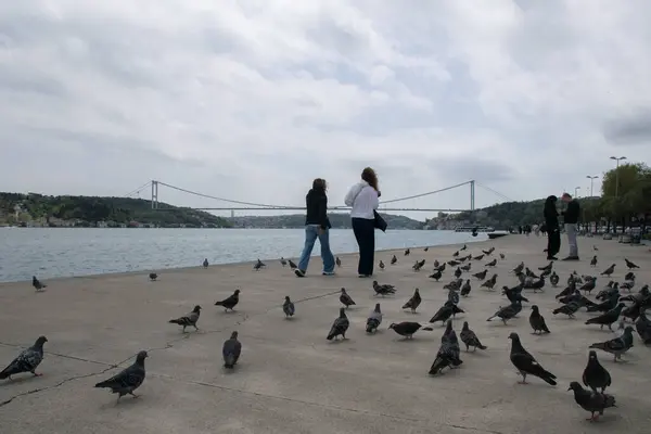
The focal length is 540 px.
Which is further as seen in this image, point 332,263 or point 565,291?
point 332,263

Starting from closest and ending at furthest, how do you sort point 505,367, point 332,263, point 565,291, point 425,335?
point 505,367
point 425,335
point 565,291
point 332,263

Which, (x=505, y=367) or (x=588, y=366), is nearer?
(x=588, y=366)

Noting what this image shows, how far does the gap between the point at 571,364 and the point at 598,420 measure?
1.24m

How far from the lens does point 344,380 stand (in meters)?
3.56

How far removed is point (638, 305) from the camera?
585 centimetres

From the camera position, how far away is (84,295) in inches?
300

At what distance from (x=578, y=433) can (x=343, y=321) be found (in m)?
2.41

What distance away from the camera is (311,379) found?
3.58m

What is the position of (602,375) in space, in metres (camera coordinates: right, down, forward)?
(1.68, 0.96, 3.28)

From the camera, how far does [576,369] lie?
3.87m

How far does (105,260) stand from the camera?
102ft

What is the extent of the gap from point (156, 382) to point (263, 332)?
1.71 metres

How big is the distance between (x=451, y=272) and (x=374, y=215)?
2.84m

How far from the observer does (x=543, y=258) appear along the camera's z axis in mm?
17078

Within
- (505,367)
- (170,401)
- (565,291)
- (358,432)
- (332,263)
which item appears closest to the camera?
(358,432)

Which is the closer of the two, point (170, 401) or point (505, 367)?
point (170, 401)

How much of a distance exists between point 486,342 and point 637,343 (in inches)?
52.9

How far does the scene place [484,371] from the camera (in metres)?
3.83

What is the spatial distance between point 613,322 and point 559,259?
11545 millimetres

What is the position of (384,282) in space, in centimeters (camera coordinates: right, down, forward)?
(106, 117, 964)

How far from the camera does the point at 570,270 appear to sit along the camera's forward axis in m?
12.4

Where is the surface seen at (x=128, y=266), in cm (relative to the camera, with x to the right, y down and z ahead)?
(-940, 236, 2580)
